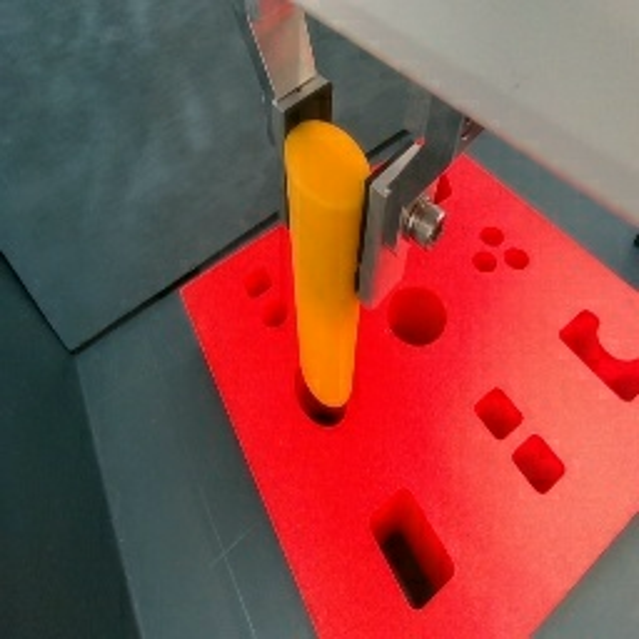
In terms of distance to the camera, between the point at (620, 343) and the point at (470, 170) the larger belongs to the point at (470, 170).
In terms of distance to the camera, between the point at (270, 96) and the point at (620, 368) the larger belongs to the point at (620, 368).
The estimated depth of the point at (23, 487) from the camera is 7.9 inches.
